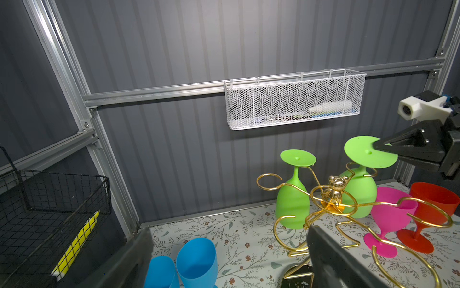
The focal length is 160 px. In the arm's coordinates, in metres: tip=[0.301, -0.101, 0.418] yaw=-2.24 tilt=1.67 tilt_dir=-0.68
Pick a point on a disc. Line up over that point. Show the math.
Disc: pixel (360, 150)
Where the gripper would land: below the image
Error right in the image ≈ 0.240 m
Error up in the image ≈ 0.204 m
Image right, in the arm's axes = (cos(yaw), sin(yaw)) = (cos(-2.24), sin(-2.24)) = (-0.620, -0.784)
Image up, in the arm's axes = (-sin(yaw), cos(yaw)) = (0.784, -0.620)
Move = error right × image right + error up × image up = 0.240 × (-0.620, -0.784) + 0.204 × (0.784, -0.620) = (0.011, -0.315) m
New position = tip + move = (0.301, -0.101) + (0.011, -0.315) = (0.312, -0.416) m
Length of the move = √(0.011² + (-0.315)²) = 0.315 m
Lined up before the move (within 0.02 m)? 0.315 ≥ 0.02, so no
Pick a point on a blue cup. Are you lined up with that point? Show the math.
Blue cup: pixel (197, 257)
Where the gripper would land: below the image
Error right in the image ≈ -0.103 m
Error up in the image ≈ 0.198 m
Image right, in the arm's axes = (cos(yaw), sin(yaw)) = (cos(-2.24), sin(-2.24)) = (-0.620, -0.784)
Image up, in the arm's axes = (-sin(yaw), cos(yaw)) = (0.784, -0.620)
Move = error right × image right + error up × image up = -0.103 × (-0.620, -0.784) + 0.198 × (0.784, -0.620) = (0.219, -0.042) m
New position = tip + move = (0.301, -0.101) + (0.219, -0.042) = (0.520, -0.143) m
Length of the move = √(0.219² + (-0.042)²) = 0.223 m
Lined up (within 0.02 m)? 0.223 ≥ 0.02, so no
